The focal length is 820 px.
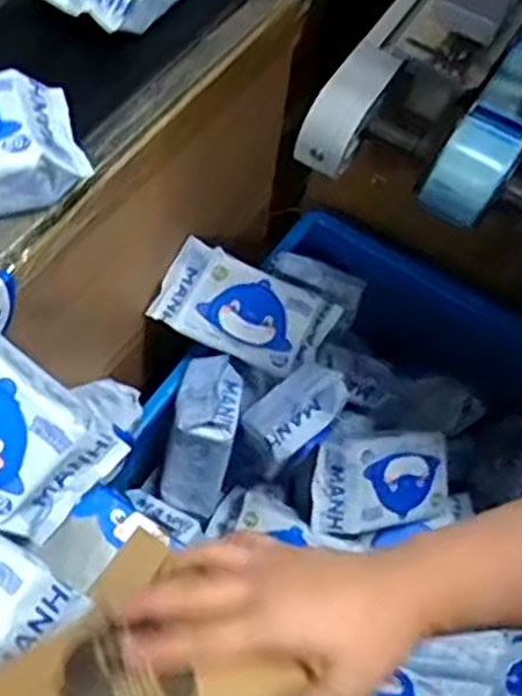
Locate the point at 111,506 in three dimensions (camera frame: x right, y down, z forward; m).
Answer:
(-0.126, 0.133, 0.678)

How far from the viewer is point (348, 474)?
985 millimetres

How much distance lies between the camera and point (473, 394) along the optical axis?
117.9 centimetres

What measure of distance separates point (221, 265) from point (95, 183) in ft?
0.904

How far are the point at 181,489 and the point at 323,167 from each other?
468 millimetres

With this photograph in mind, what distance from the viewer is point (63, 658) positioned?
0.444 m

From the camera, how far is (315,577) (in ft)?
1.515

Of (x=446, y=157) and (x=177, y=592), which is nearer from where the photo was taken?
(x=177, y=592)

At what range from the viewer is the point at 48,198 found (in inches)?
26.21

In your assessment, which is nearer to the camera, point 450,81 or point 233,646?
point 233,646

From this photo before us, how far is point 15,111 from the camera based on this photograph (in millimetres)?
651

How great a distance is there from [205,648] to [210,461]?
50.7 centimetres

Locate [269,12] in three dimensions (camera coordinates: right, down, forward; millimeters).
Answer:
(7, -360, 875)

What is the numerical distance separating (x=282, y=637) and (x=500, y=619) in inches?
4.28

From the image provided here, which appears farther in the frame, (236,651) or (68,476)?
(68,476)

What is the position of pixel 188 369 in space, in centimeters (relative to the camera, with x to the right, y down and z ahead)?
(-9.1, 2.6, 99.3)

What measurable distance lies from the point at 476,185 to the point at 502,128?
0.159ft

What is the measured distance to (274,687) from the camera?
1.435 feet

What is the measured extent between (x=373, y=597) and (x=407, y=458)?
1.973 feet

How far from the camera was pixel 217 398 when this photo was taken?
93.4 centimetres

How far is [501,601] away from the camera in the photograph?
17.14 inches
